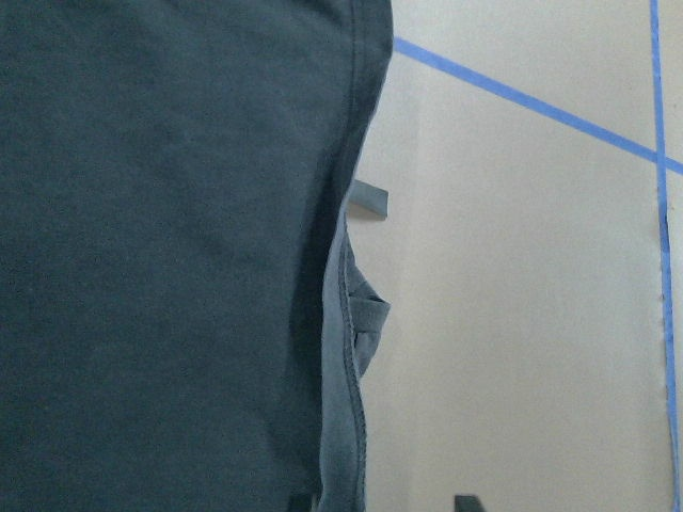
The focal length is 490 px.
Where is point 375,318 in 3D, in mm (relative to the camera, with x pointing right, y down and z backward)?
(17, 33, -256)

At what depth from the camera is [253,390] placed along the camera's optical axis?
22.5 cm

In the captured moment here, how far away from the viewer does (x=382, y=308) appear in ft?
0.850

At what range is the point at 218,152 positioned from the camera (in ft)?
0.780

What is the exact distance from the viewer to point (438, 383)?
0.269m

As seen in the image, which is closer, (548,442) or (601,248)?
(548,442)

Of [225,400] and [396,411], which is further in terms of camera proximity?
[396,411]

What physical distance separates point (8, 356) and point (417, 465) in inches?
7.59

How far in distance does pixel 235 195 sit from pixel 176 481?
0.421 ft

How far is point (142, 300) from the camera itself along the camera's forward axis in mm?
212

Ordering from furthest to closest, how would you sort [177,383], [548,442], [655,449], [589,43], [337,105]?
[589,43], [655,449], [548,442], [337,105], [177,383]

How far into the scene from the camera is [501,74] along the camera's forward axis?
335mm

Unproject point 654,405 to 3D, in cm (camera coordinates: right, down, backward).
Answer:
(21.3, 10.4, -33.6)

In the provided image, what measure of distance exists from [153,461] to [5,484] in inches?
2.02

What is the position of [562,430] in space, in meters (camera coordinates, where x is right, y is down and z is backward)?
(0.133, 0.107, -0.299)

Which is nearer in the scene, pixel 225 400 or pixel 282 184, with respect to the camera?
pixel 225 400

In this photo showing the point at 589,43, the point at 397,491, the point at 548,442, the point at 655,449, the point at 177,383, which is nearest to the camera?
the point at 177,383

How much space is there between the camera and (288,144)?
254 mm

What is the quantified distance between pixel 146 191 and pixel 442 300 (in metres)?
0.165

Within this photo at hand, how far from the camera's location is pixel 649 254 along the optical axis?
1.194 feet

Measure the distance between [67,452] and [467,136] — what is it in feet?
0.882

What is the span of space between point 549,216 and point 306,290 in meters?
0.182

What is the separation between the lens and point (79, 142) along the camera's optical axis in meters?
0.213
